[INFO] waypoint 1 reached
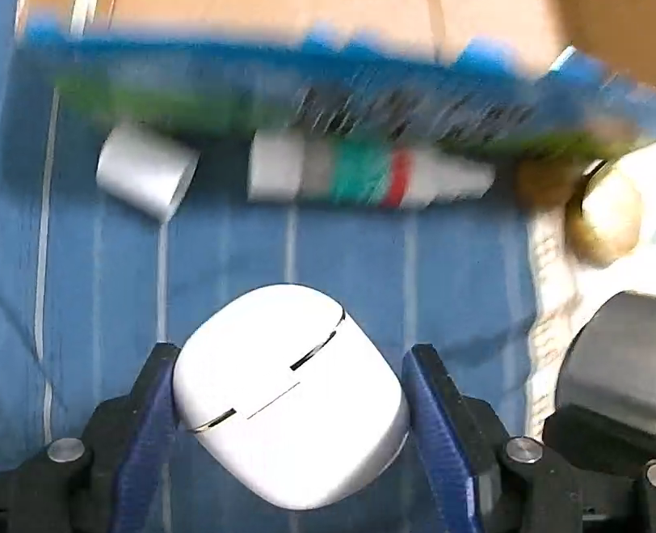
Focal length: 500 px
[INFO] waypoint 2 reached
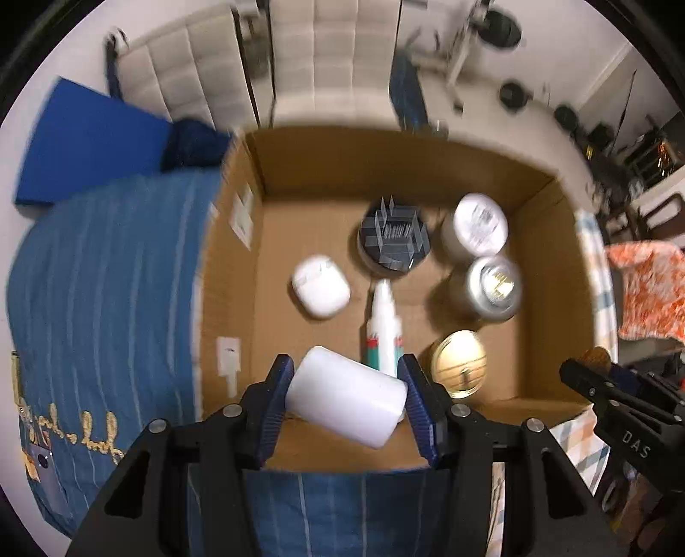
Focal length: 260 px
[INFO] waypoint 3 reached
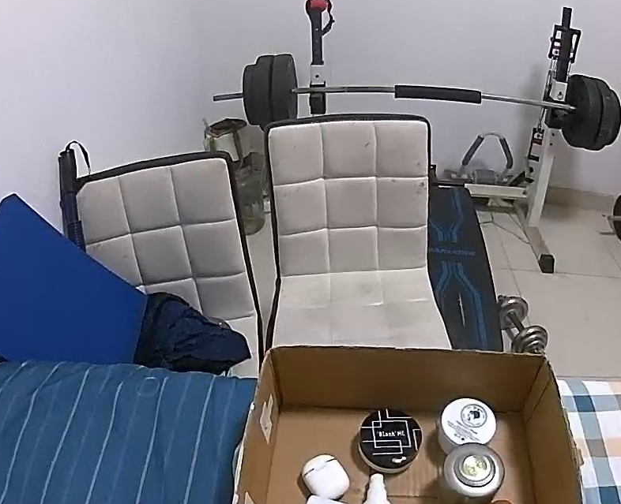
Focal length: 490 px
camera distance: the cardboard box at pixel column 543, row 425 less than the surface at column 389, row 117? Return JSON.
{"answer": true}
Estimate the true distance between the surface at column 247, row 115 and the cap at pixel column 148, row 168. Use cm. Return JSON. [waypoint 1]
{"answer_cm": 5.9}
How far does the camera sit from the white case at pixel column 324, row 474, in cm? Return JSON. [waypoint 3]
{"answer_cm": 49.0}
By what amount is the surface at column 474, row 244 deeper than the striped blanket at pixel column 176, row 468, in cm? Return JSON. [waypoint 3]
{"answer_cm": 123.6}
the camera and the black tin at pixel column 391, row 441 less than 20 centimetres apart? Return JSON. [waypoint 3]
{"answer": false}
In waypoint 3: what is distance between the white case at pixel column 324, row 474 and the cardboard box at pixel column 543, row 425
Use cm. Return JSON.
{"answer_cm": 26.2}
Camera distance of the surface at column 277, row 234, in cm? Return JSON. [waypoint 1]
{"answer_cm": 27.7}
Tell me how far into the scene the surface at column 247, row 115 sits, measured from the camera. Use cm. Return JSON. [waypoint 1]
{"answer_cm": 23.4}
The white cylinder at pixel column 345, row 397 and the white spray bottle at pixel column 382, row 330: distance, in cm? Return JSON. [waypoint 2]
{"answer_cm": 14.5}
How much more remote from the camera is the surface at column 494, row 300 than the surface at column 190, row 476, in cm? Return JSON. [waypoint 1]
{"answer_cm": 4.6}
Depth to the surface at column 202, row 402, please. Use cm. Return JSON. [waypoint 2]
{"answer_cm": 14.6}
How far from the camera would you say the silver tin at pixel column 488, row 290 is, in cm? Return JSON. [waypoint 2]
{"answer_cm": 21.5}
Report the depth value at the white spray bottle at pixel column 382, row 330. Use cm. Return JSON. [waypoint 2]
{"answer_cm": 23.3}
